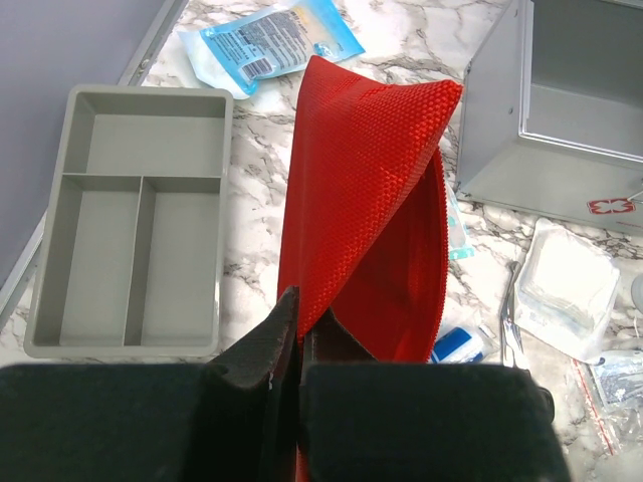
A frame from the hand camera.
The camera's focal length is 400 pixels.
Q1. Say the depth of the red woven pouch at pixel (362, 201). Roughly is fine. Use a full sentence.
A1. The distance from the camera to the red woven pouch at pixel (362, 201) is 10 cm.

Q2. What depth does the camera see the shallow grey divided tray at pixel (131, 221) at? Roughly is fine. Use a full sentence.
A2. The depth of the shallow grey divided tray at pixel (131, 221) is 35 cm.

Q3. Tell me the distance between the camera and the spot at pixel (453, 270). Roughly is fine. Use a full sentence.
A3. From the viewpoint of this photo, the spot at pixel (453, 270) is 37 cm away.

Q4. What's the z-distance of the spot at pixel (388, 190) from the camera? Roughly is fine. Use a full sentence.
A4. The spot at pixel (388, 190) appears at a camera distance of 9 cm.

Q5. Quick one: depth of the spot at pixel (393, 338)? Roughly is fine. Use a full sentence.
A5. In camera coordinates, the spot at pixel (393, 338) has a depth of 16 cm.

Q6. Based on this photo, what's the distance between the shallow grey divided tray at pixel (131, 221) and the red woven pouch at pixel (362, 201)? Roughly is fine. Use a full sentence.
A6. The Euclidean distance from the shallow grey divided tray at pixel (131, 221) to the red woven pouch at pixel (362, 201) measures 32 cm.

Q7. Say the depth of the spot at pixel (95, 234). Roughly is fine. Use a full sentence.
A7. In this image, the depth of the spot at pixel (95, 234) is roughly 35 cm.

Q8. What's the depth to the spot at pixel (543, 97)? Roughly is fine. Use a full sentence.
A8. From the viewpoint of this photo, the spot at pixel (543, 97) is 43 cm away.

